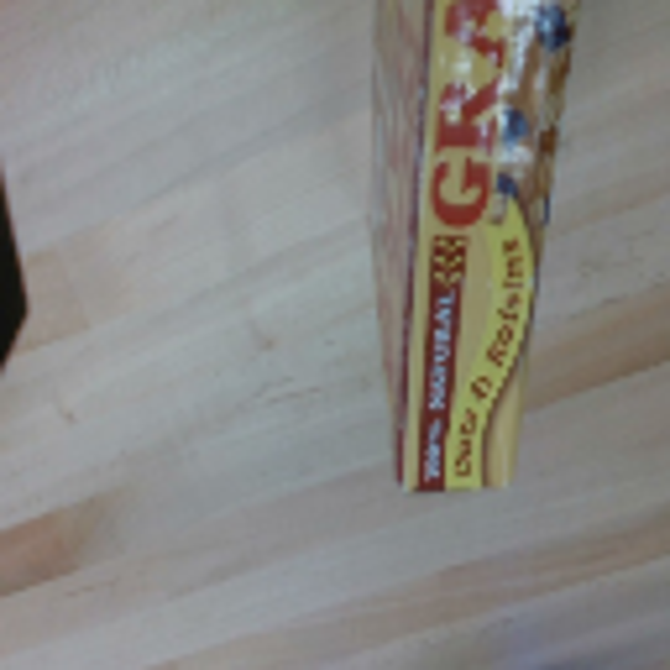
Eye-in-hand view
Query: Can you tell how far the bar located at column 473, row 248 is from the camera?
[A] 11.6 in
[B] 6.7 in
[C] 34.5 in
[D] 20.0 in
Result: [B]
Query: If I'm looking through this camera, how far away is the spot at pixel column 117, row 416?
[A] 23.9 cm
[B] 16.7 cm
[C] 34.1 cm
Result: [C]
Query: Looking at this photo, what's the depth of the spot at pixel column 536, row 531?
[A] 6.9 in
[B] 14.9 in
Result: [B]
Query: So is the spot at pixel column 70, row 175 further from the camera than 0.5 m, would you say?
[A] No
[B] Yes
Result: [A]
